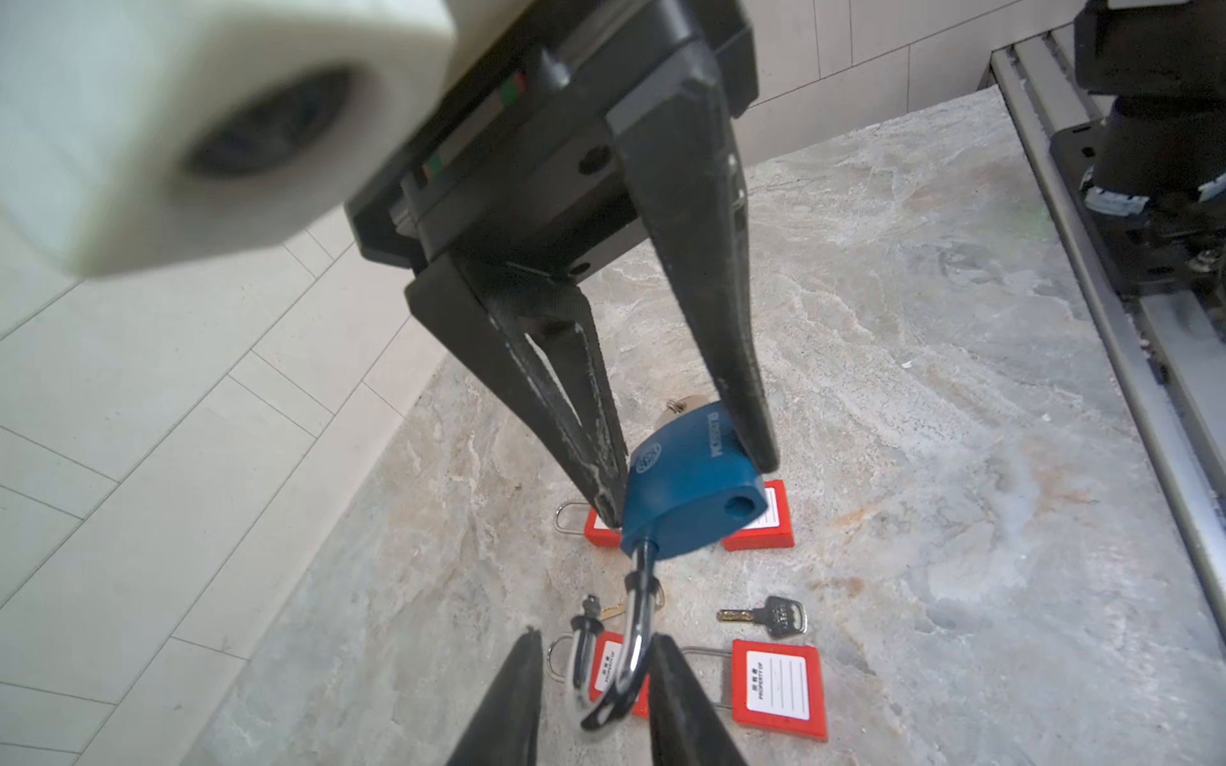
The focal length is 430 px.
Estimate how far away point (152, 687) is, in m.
0.439
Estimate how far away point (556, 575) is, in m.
0.359
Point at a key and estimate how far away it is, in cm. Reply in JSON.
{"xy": [785, 620], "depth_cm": 26.1}
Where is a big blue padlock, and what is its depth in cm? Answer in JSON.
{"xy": [696, 493], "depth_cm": 9.9}
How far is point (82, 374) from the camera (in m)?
0.410
